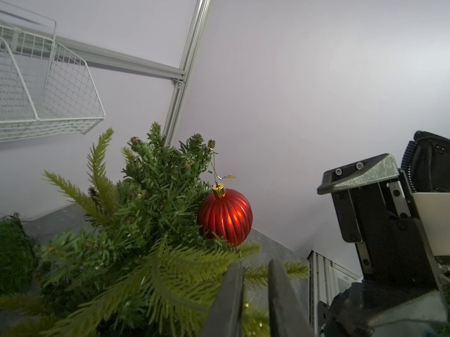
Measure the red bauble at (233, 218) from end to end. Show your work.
Real span ~ 5.3 cm
Endpoints: (202, 204), (251, 227)
Span in pixels = sqrt((251 - 202)**2 + (227 - 204)**2) = 54 px
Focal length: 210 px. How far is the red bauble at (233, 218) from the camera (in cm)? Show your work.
Distance from the camera = focal length * real span / span in pixels = 210 * 5.3 / 54 = 20.6 cm
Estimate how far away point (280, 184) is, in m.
0.806
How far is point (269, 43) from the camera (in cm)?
73.5
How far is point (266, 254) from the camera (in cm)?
71.2
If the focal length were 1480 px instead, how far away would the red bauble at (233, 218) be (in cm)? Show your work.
Distance from the camera = focal length * real span / span in pixels = 1480 * 5.3 / 54 = 145.3 cm
